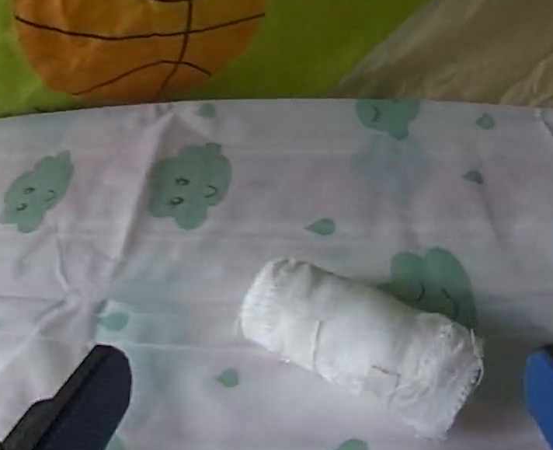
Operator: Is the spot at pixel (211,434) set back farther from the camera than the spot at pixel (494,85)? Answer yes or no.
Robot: No.
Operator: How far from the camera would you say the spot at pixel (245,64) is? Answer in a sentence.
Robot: The spot at pixel (245,64) sits about 272 mm away.
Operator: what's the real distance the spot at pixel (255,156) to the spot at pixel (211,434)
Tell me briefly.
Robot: Straight line: 155 mm.
